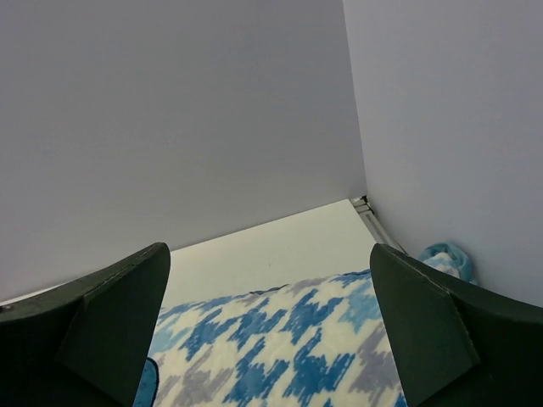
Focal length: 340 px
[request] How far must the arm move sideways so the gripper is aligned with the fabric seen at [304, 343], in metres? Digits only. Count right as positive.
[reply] +0.046
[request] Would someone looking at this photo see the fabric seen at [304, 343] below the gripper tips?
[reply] yes
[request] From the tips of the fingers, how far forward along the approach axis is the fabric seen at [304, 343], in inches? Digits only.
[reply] 2.2
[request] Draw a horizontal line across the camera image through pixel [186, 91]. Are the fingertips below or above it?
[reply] below
